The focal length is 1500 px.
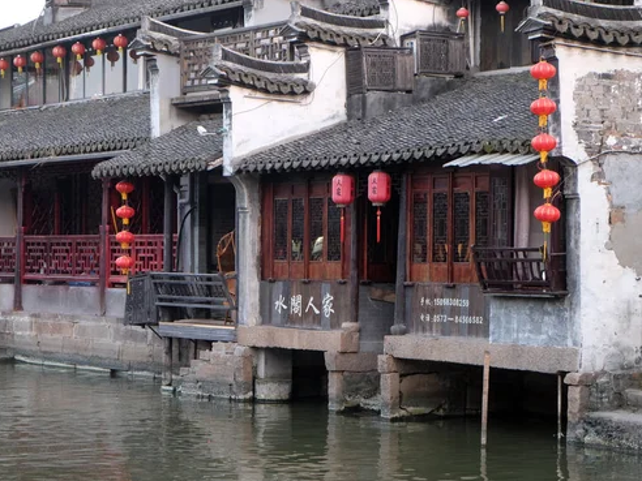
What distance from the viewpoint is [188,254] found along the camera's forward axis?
26.0 metres

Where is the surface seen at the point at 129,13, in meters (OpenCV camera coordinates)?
(-3.92, -4.65, 30.79)

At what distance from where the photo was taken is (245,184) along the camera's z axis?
75.4ft

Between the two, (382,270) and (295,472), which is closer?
(295,472)

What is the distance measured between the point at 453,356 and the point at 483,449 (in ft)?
5.86

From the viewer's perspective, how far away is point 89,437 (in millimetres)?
19712

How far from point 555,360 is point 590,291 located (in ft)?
3.17

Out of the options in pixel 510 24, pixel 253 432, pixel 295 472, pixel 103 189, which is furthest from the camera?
pixel 103 189

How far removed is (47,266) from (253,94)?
8.79 meters

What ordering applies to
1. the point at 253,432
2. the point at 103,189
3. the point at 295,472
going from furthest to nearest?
the point at 103,189
the point at 253,432
the point at 295,472

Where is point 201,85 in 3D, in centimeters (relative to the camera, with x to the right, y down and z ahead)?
(-207, -270, 2609)

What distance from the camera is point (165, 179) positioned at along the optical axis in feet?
84.1

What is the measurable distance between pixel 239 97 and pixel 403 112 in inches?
98.0

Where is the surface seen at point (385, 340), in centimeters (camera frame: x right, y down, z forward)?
(89, 138, 2069)

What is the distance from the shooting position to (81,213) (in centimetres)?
3161

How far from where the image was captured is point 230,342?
2344cm

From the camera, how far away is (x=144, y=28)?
26.1m

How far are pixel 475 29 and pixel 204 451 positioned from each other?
9215 millimetres

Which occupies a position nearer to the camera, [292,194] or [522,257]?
[522,257]

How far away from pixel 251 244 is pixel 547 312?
244 inches

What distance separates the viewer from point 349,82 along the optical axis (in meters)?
23.3

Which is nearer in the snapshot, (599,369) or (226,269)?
(599,369)

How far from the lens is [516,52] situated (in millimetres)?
23601
